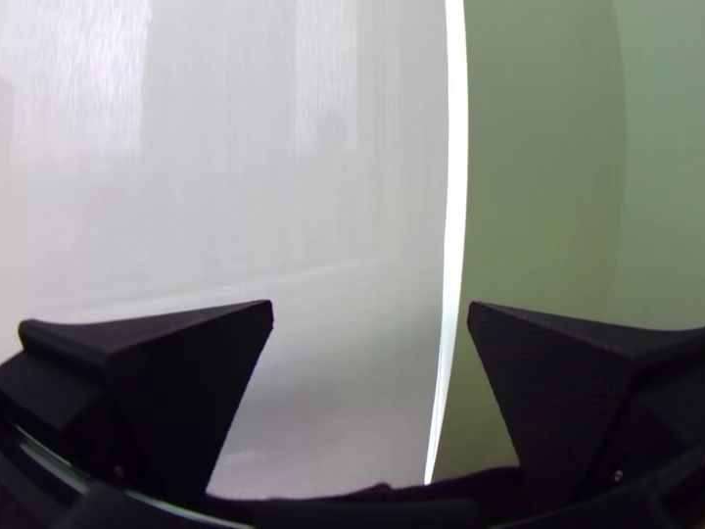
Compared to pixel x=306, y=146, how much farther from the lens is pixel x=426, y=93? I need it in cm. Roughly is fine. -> 5 centimetres.
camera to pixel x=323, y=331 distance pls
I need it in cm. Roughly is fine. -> 33 centimetres.
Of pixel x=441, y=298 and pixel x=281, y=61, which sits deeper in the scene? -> Pixel x=441, y=298.
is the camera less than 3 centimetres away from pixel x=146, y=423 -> No.
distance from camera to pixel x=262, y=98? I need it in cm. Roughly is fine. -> 24 centimetres.
